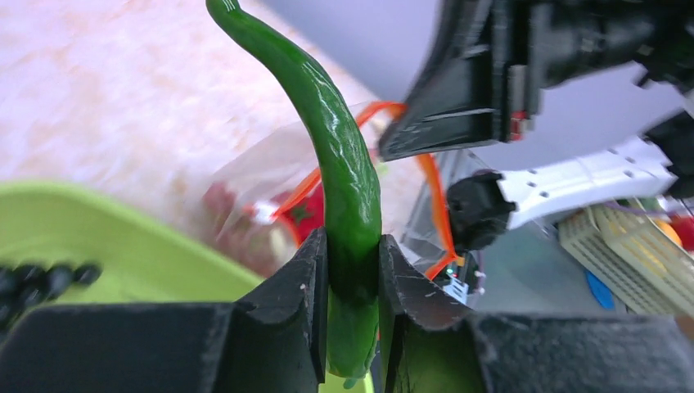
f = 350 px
**Give me the range from the camera to the spot at pixel <111, 178>. (Unit: centimetres)**
The depth is 37.1 cm.

**The spot at pixel <247, 115> is how far from the camera (centimetres)?**
It's about 51.4 cm away.

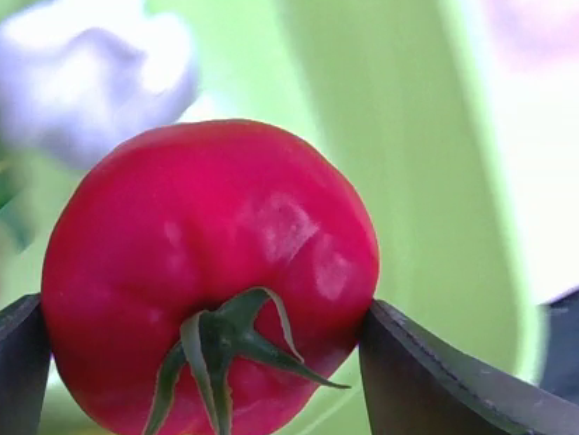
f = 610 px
**Give me the range from the camera to the spot at pixel <98, 111>. (Unit: centimetres)**
The depth is 22.1 cm.

**The spot at pixel <45, 236> is how far from the camera (centimetres)?**
It's about 23.5 cm away.

